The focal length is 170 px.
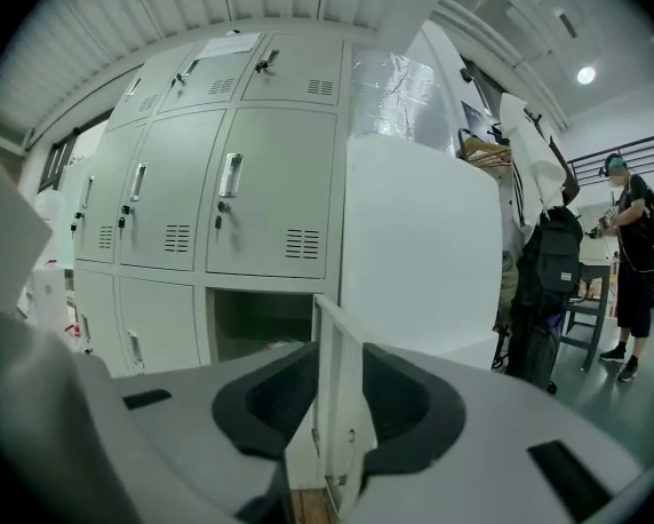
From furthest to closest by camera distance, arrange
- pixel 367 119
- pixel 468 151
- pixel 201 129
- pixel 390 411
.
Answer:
pixel 468 151
pixel 367 119
pixel 201 129
pixel 390 411

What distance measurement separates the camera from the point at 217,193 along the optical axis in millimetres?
339

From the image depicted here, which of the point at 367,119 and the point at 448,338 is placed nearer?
the point at 448,338

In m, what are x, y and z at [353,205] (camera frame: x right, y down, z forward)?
(0.053, -0.114, 0.334)

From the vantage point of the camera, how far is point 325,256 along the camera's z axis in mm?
374

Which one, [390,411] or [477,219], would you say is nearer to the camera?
[390,411]

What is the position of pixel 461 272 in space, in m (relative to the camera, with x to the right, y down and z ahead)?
(0.336, 0.029, 0.364)

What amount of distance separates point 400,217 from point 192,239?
1.500 ft

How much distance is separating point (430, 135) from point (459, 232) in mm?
412

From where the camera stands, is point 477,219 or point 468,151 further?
point 468,151

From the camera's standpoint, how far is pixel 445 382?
5.1 centimetres

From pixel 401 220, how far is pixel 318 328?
29.4cm

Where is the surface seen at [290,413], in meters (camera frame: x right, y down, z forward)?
(-0.020, 0.079, 0.073)

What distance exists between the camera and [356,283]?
33.0 centimetres

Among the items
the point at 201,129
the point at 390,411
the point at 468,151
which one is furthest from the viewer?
the point at 468,151

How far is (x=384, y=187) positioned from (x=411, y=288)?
0.22 metres

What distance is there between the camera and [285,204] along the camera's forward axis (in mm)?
359

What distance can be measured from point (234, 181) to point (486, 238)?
2.195 ft

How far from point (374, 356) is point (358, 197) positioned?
299 mm

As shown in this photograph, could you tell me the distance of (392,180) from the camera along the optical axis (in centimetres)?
33.3

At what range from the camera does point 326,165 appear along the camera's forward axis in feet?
1.21

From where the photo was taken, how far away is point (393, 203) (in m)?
0.33

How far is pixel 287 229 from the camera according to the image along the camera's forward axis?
0.36 meters
